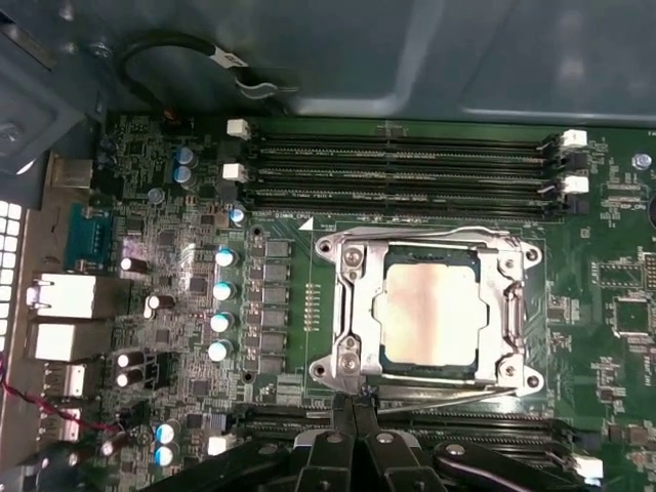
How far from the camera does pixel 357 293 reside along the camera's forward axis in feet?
0.59

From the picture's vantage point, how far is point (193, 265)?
0.19 metres

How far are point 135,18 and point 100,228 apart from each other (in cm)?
9.6

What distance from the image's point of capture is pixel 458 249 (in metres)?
0.18

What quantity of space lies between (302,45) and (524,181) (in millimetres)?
116

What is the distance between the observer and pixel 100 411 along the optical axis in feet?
0.60

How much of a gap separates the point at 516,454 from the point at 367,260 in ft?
0.34

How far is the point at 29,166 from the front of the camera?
15.5cm

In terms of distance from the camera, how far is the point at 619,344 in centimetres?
18.1

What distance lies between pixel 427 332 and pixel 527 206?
7.5 centimetres

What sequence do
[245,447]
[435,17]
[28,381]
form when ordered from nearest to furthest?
[245,447] < [435,17] < [28,381]

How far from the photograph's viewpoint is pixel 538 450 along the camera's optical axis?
172 millimetres

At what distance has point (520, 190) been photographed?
18.7cm

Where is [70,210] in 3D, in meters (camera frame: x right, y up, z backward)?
(-0.116, 0.018, -0.181)

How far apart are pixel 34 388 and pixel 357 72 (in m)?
0.18

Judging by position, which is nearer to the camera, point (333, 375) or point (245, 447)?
point (245, 447)

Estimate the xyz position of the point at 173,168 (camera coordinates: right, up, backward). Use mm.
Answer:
(-74, 40, -196)

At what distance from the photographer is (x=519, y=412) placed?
17.7 centimetres

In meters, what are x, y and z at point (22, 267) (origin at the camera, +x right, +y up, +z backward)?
(-0.119, -0.006, -0.157)

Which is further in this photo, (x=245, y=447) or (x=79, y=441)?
(x=79, y=441)

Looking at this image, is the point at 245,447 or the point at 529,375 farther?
the point at 529,375

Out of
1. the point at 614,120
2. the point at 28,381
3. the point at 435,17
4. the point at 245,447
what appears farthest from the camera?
the point at 614,120

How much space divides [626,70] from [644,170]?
0.202ft
